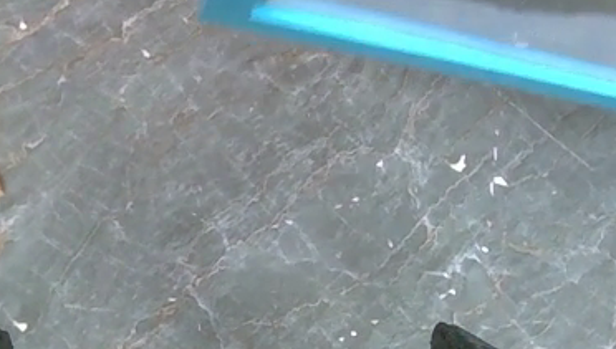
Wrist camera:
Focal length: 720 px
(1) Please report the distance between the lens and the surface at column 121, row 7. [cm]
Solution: about 45 cm
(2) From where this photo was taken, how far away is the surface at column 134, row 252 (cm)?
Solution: about 40 cm
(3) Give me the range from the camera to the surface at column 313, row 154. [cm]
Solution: about 43 cm
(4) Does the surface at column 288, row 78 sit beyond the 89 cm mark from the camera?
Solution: no
